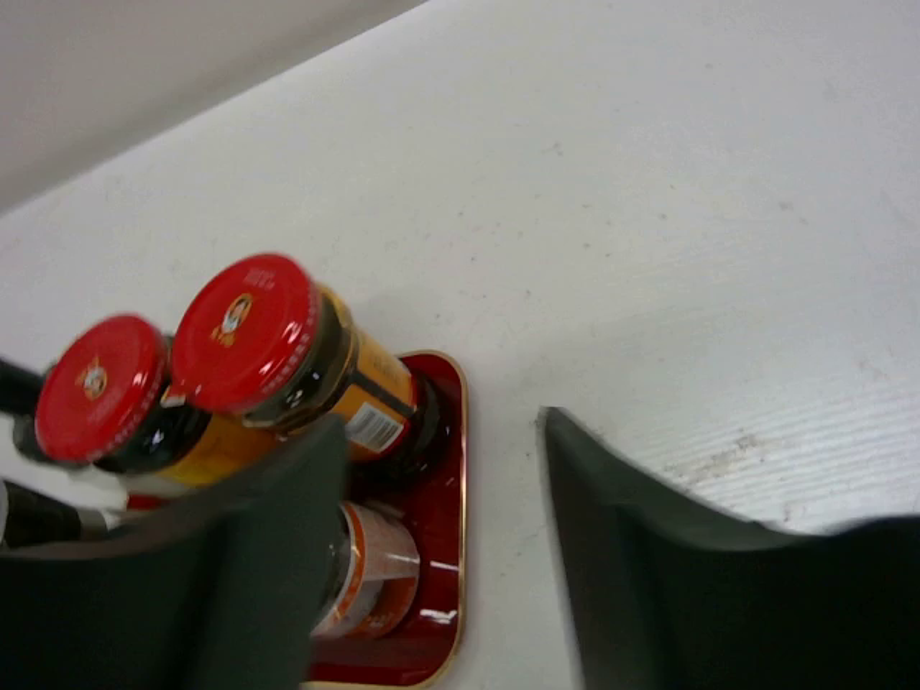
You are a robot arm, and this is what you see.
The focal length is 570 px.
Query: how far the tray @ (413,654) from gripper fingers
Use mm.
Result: about 164 mm
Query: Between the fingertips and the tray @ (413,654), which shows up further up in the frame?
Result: the fingertips
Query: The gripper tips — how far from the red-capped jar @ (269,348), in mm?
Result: about 82 mm
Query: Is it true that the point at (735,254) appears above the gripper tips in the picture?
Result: yes
